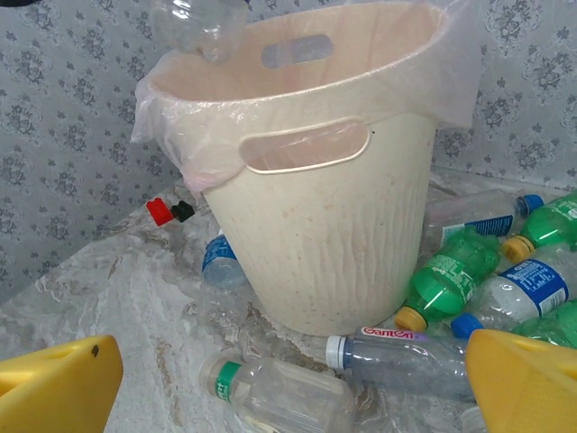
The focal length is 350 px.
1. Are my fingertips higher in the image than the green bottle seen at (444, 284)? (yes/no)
No
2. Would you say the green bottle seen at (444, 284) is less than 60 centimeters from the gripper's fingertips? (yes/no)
Yes
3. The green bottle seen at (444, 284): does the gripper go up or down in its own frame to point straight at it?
Down
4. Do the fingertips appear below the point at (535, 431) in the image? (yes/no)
No
